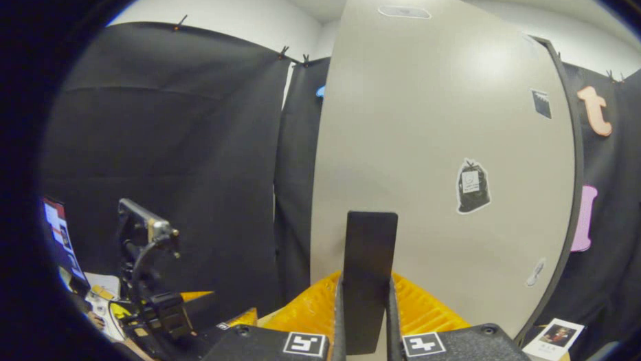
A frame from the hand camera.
Which is at less depth: the spot at (194,179) or the spot at (378,277)? Answer: The spot at (378,277), by the look of it.
How far off is the spot at (184,186) from whoever took this picture, in inches? Answer: 23.6in.
Which is nearer to us in this shot, the spot at (547,239) or the spot at (213,281)? Answer: The spot at (547,239) is the nearer one.
